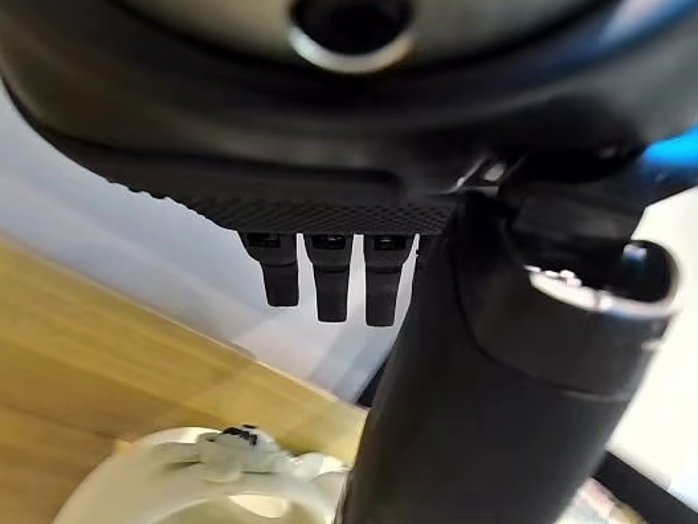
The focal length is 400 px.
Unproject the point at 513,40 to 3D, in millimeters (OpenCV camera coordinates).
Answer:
(18, -24, 45)

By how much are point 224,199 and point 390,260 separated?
6.9 centimetres

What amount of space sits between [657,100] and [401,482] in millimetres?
69

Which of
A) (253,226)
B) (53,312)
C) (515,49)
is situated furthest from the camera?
(53,312)

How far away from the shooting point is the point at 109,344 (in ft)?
0.718

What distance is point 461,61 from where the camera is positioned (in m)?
0.047

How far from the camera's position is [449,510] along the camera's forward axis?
68 mm

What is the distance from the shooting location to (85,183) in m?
0.241

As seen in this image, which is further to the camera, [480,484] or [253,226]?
[253,226]

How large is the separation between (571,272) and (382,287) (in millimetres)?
115

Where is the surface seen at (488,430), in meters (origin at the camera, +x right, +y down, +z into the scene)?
(0.022, 0.026, 0.060)

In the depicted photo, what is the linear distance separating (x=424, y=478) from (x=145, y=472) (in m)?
0.151

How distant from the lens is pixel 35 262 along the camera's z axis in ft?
0.648

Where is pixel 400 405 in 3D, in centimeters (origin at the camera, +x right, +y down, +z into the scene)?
(0.9, 2.6, 6.9)

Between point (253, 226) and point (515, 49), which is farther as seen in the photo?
point (253, 226)

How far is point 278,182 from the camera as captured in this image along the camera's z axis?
0.063 metres

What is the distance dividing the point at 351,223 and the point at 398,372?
3.2 cm

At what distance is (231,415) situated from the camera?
0.257 meters

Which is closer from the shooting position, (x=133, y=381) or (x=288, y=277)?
(x=288, y=277)

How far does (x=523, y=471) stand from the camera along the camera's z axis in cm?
6.1

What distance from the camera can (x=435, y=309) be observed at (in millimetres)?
61

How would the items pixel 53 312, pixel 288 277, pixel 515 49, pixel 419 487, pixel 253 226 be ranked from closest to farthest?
pixel 515 49, pixel 419 487, pixel 253 226, pixel 288 277, pixel 53 312

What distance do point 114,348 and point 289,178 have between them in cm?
20.7
